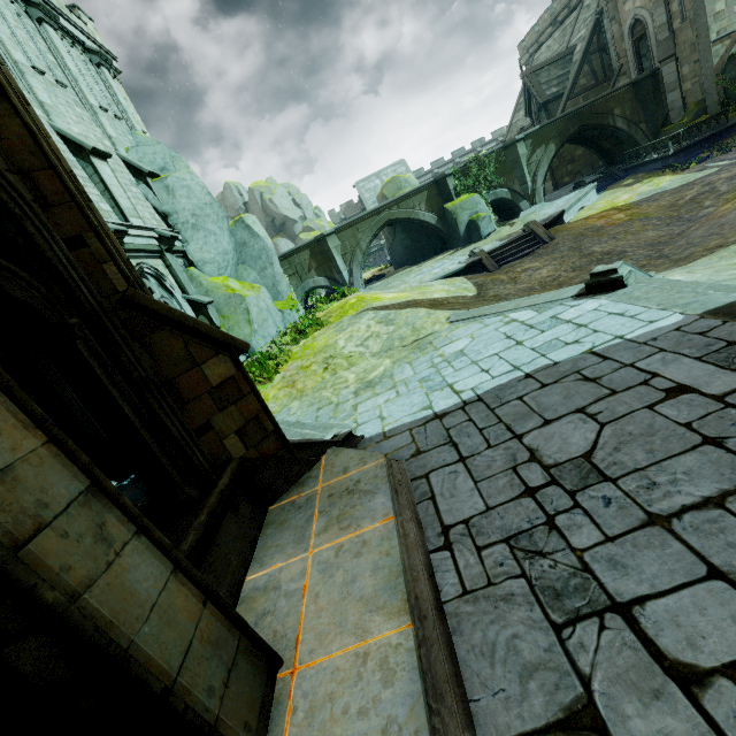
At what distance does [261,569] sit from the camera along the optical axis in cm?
386

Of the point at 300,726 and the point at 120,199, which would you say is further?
the point at 120,199

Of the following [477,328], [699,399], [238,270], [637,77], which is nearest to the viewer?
[699,399]

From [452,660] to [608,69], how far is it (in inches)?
1739

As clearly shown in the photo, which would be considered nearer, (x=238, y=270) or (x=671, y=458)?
(x=671, y=458)

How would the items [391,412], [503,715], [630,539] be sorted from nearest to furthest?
[503,715]
[630,539]
[391,412]

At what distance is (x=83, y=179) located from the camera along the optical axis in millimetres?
10938

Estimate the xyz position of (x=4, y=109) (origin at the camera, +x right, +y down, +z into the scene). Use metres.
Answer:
(-3.48, -2.47, 3.52)

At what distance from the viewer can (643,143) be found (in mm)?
25625

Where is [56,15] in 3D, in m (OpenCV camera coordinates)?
(-11.13, -12.62, 13.17)

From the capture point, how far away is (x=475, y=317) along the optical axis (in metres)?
9.45

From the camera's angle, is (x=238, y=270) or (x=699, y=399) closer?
(x=699, y=399)

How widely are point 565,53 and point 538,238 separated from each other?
26.8 m

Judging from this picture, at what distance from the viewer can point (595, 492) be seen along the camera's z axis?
3289 mm

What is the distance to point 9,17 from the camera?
452 inches

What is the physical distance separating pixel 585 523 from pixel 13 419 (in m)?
4.03

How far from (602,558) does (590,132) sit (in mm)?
34226

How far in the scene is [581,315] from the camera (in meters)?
6.80

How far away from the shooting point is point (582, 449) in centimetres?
382

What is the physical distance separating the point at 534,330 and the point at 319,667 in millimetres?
6419

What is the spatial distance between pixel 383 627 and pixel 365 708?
49 centimetres

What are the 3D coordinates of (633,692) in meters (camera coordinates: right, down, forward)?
(1.47, 1.80, 2.04)

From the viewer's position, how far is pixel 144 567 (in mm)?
2238
